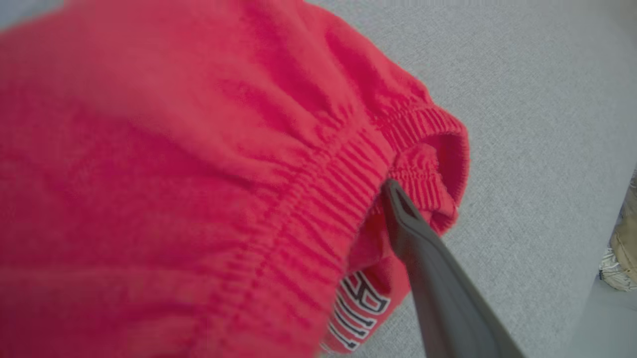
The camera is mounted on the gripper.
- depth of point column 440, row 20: 20.6 centimetres
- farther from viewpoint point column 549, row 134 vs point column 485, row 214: point column 549, row 134
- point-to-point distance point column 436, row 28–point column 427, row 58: 3.9 centimetres
